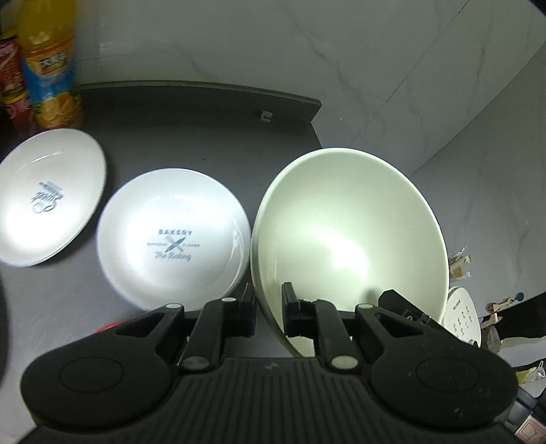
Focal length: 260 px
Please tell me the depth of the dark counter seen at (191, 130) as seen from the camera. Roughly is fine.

Approximately 0.36 m.

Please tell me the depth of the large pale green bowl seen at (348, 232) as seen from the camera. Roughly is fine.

Approximately 0.20 m.

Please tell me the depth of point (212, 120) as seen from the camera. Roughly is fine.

Approximately 0.39 m.

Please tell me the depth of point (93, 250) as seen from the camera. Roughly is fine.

Approximately 0.24 m.

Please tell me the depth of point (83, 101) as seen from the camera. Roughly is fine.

Approximately 0.29 m.

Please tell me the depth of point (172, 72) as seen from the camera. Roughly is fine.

Approximately 0.32 m.

